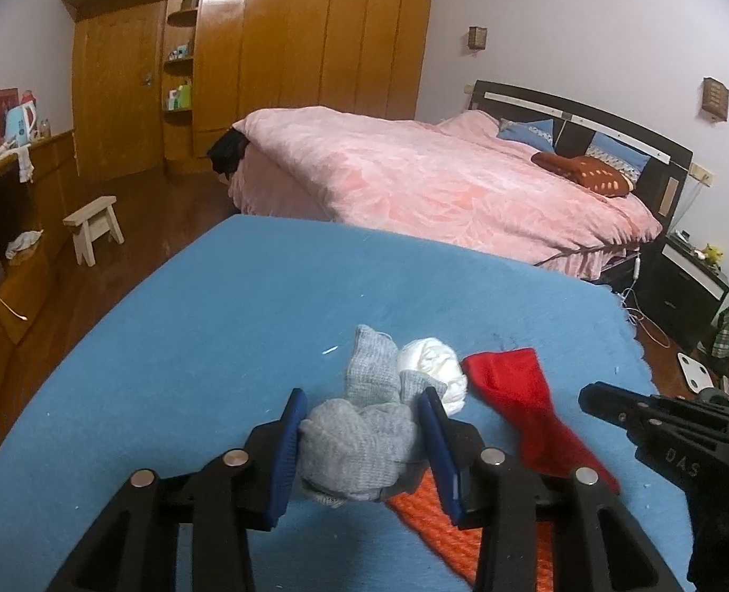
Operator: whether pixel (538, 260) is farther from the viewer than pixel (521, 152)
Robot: no
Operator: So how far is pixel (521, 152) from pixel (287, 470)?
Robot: The distance is about 77.3 inches.
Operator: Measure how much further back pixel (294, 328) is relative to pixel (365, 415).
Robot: By about 6.3 inches.
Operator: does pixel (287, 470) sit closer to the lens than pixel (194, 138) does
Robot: yes
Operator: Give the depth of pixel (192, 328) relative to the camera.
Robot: Pixel (192, 328) sits about 9.8 inches away.
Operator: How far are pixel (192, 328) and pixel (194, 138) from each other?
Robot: roughly 109.7 inches
